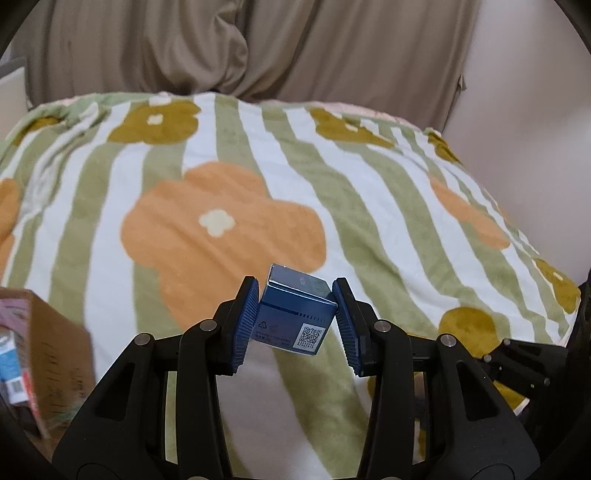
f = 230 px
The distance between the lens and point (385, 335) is 7 cm.
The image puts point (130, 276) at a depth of 20 cm.
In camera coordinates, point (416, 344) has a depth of 7 cm.
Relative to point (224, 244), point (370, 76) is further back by 57 cm.
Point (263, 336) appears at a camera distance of 11 cm.
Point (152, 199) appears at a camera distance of 29 cm.
